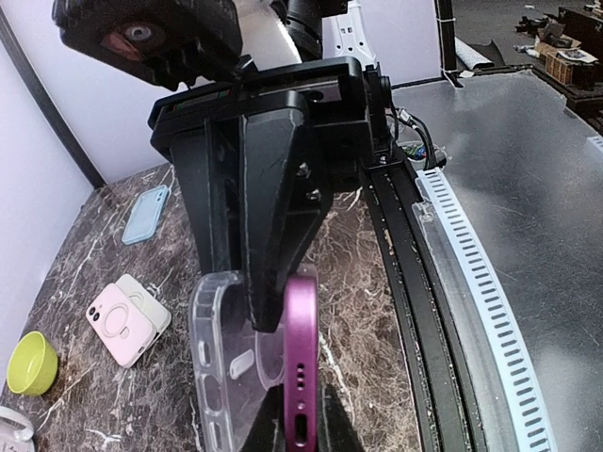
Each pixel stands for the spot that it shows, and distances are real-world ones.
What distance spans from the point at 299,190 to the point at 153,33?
8.7cm

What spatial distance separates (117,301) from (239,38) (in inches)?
17.90

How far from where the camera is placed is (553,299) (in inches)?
10.77

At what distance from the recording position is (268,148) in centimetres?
11.0

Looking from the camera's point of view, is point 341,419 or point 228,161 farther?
point 228,161

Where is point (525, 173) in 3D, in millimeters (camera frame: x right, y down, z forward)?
(358, -83, 407)

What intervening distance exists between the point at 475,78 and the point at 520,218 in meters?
0.470

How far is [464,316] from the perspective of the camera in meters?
0.302

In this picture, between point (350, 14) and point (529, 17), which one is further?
point (529, 17)

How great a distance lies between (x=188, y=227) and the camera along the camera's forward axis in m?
0.541

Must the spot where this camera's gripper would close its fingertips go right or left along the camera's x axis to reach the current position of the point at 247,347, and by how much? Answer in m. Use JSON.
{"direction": "left", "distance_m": 0.019}

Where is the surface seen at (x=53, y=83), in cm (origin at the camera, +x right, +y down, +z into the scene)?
(-64.6, -38.7, 64.2)

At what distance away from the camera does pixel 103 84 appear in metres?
0.667

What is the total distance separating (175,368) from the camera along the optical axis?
0.357 meters

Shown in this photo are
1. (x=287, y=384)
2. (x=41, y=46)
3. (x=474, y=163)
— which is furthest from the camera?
(x=41, y=46)

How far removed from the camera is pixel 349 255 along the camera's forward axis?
0.407 metres

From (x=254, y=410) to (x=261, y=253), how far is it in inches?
2.25

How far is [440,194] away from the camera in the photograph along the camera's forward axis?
42.9cm

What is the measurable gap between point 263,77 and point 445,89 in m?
0.675

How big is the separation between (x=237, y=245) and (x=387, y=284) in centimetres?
28.3

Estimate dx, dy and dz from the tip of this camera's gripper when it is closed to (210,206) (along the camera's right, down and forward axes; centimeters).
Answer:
(-3.3, -6.2, 2.3)

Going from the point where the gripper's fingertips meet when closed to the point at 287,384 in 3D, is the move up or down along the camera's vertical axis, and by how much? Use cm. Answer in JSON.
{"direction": "up", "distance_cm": 1.9}

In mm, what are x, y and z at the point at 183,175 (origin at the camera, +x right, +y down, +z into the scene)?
(-44, -20, 122)

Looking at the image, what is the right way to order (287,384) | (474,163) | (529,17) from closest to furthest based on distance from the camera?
1. (287,384)
2. (474,163)
3. (529,17)

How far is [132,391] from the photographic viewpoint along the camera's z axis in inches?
13.62

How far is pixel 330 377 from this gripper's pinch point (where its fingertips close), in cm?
23.8

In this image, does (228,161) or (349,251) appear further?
(349,251)
